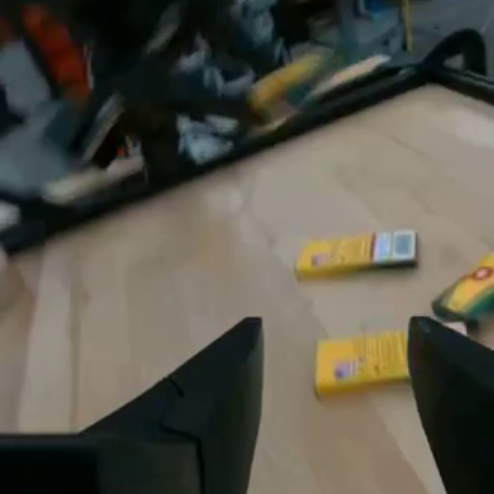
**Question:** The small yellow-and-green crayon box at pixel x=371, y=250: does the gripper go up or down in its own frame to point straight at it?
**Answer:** down

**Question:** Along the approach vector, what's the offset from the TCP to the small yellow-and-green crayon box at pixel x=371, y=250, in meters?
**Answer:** 0.268 meters

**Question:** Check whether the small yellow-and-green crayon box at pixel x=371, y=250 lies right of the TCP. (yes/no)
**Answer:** yes

